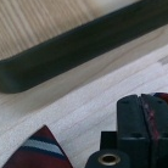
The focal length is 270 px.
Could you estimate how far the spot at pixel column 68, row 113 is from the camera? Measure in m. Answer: ~0.141 m
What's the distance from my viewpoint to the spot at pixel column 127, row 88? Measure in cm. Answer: ~14.8 cm
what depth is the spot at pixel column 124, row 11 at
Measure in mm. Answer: ~135 mm
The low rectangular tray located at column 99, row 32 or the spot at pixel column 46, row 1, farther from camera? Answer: the spot at pixel column 46, row 1
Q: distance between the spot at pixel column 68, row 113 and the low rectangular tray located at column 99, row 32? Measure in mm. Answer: ~45 mm
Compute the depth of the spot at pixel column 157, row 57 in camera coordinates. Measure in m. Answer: ~0.158 m
